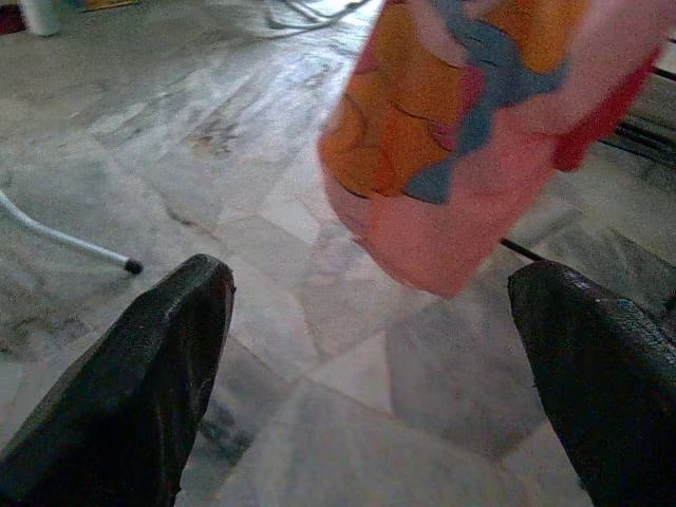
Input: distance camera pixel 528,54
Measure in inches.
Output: Roughly 16.2 inches from the viewpoint.
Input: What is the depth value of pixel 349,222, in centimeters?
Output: I'd estimate 51.2 centimeters.
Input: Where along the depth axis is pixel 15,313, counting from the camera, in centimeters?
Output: Pixel 15,313 sits about 77.9 centimeters away.
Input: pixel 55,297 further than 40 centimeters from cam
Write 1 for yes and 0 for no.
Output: 1
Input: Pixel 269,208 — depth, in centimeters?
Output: It's about 100.7 centimeters away.
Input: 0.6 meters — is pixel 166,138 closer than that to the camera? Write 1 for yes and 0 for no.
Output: 0
